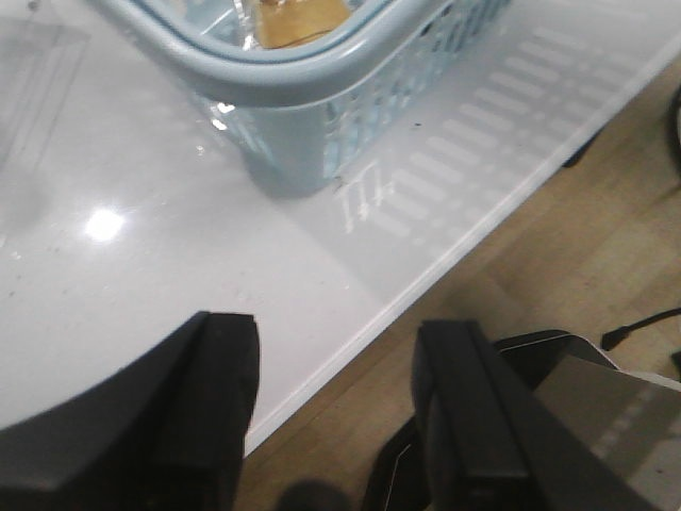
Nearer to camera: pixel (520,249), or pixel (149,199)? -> Pixel (149,199) is nearer the lens.
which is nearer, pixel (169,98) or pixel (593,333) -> Pixel (169,98) is closer to the camera.
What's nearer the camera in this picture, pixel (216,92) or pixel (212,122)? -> Should be pixel (216,92).
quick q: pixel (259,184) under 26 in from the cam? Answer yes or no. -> Yes.
